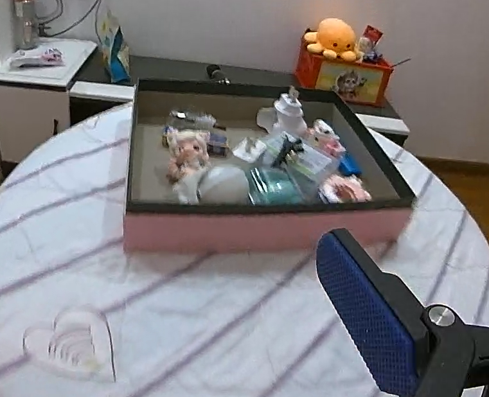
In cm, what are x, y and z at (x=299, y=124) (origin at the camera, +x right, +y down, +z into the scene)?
(7.2, -9.1, 49.7)

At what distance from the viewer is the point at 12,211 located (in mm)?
330

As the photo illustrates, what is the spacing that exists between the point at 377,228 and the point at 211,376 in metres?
0.216

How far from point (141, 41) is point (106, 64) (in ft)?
0.640

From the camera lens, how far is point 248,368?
0.274 m

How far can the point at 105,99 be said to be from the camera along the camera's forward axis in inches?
45.11

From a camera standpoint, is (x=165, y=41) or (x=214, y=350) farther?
(x=165, y=41)

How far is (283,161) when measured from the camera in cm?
41.7

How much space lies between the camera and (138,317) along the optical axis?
287 millimetres

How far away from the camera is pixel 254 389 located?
262 millimetres

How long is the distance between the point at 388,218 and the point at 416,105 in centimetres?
151.7

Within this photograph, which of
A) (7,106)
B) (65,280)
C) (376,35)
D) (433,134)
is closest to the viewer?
(65,280)

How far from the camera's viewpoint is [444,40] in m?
1.488

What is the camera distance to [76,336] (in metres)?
0.260

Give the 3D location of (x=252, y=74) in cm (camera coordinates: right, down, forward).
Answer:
(3.7, -45.9, 144.3)

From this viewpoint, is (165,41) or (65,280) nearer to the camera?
(65,280)

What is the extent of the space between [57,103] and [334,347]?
114.1 centimetres

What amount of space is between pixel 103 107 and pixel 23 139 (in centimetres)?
33.5

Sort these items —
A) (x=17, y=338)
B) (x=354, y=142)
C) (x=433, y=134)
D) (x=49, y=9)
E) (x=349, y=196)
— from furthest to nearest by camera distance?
(x=433, y=134) → (x=49, y=9) → (x=354, y=142) → (x=349, y=196) → (x=17, y=338)

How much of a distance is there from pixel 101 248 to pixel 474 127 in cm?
200.7

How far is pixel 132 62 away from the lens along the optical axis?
1361 mm

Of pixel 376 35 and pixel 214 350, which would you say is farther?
pixel 376 35

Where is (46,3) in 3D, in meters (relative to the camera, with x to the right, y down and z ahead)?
(-0.738, -0.732, 1.230)
